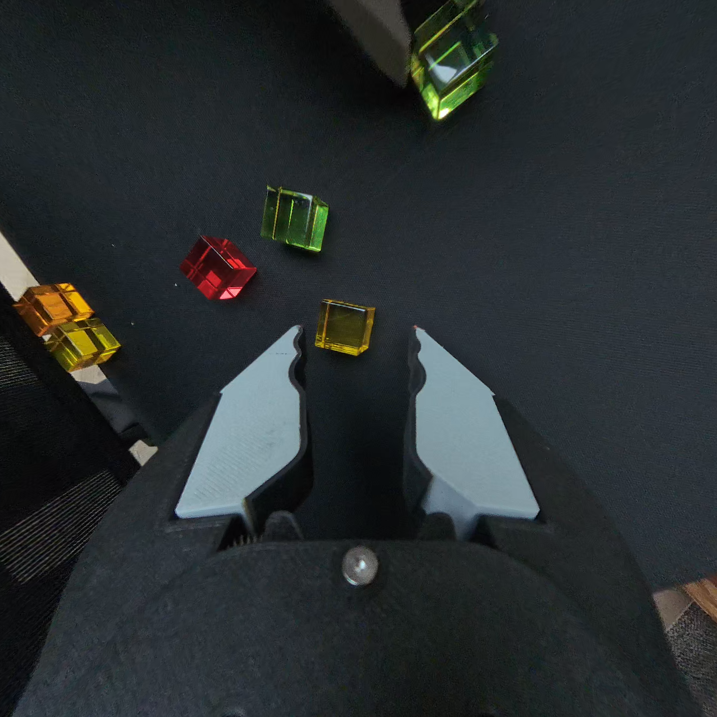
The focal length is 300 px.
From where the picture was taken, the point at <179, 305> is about 19.6 centimetres away.
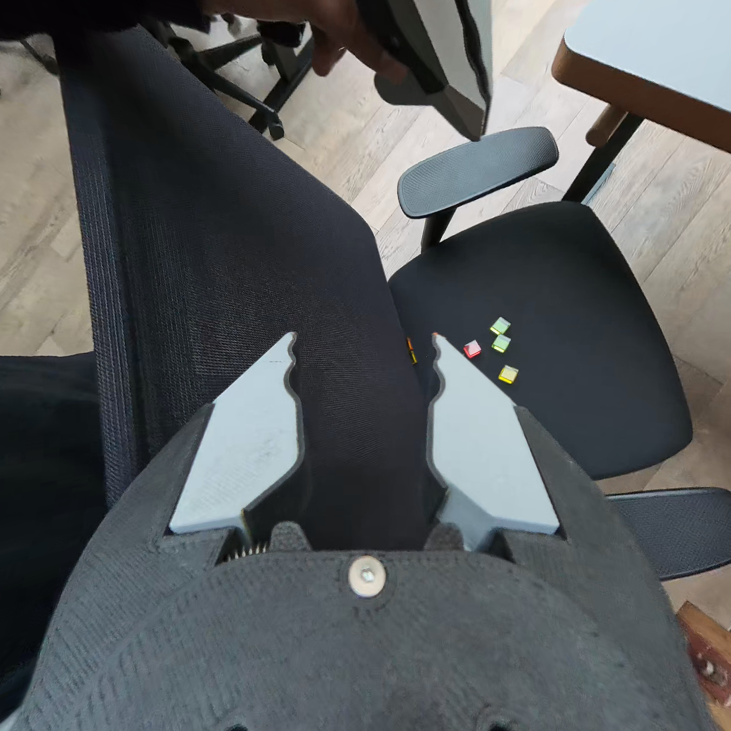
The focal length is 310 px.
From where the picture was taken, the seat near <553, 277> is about 58.0 centimetres away.
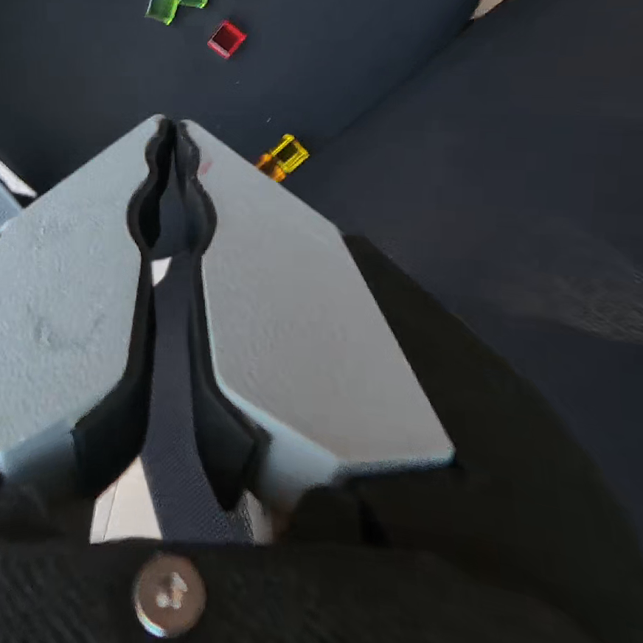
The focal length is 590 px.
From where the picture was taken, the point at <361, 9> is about 53.7 centimetres away.
